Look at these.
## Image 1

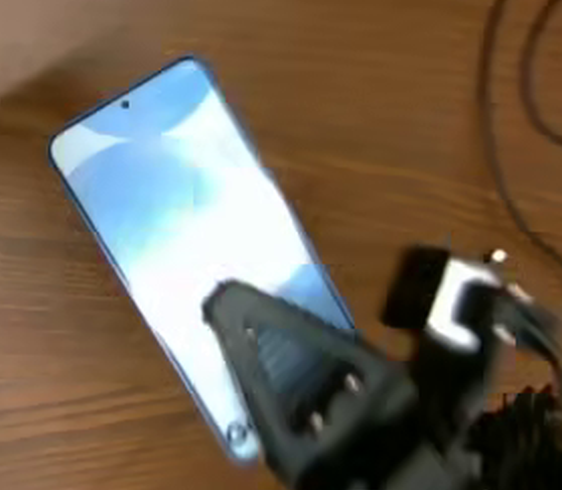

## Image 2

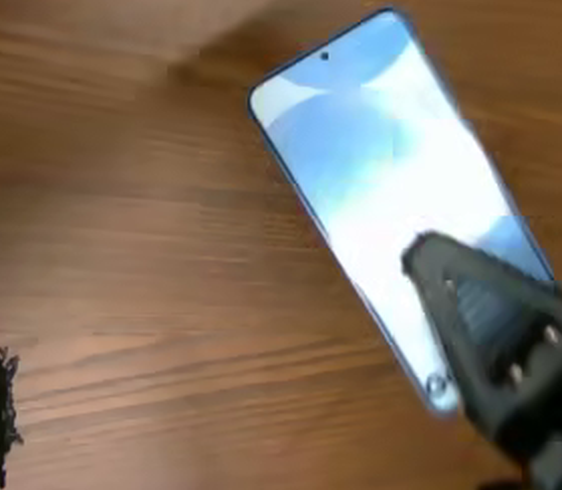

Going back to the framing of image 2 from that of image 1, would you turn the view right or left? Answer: left
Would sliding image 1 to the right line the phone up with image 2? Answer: yes
